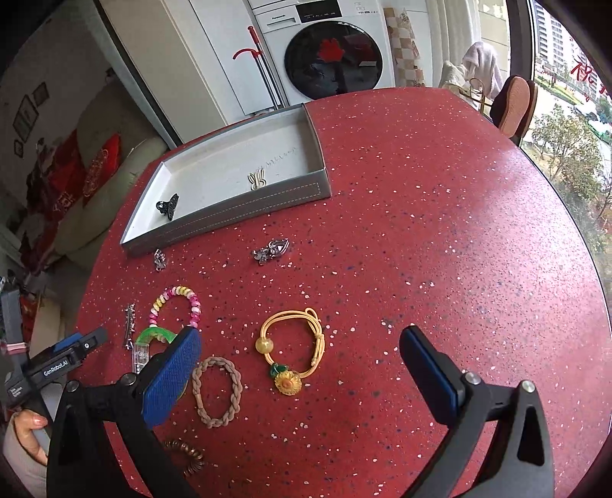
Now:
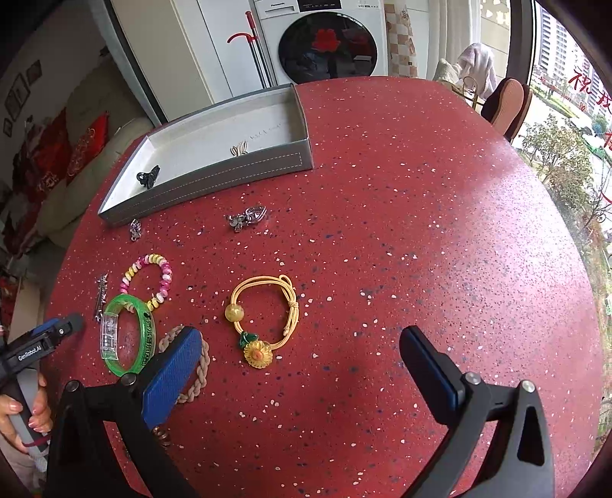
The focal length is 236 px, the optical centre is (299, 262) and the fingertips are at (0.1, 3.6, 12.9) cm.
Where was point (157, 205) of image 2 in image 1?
[179, 236]
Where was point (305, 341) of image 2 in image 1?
[331, 369]
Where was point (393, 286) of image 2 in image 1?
[412, 314]
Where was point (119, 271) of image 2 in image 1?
[147, 301]
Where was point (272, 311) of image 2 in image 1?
[300, 342]
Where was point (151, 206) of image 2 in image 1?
[174, 237]
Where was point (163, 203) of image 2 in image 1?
[185, 234]
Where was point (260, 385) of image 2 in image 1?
[290, 410]
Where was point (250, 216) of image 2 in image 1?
[274, 249]
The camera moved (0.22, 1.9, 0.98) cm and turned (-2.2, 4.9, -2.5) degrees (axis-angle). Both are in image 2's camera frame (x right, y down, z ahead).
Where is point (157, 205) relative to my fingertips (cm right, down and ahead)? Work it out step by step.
In image 1: (179, 236)
Lens distortion: too large to triangulate
Depth ~ 23.9 cm
Right of the camera ~ -17.1 cm
Down from the camera ~ -6.7 cm
From the fingertips = (right, down, depth) - fingertips = (-17.1, -6.7, 23.9) - (0.1, 3.6, 12.9) = (-17.2, -10.3, 11.0) cm
Between the fingers? no
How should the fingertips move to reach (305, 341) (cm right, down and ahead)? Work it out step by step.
In image 1: (331, 369)
Lens distortion: too large to triangulate
Depth ~ 14.8 cm
Right of the camera ~ 0.4 cm
Down from the camera ~ 5.2 cm
From the fingertips = (right, down, depth) - fingertips = (0.4, 5.2, 14.8) - (0.1, 3.6, 12.9) = (0.3, 1.6, 1.9) cm
Between the fingers? no
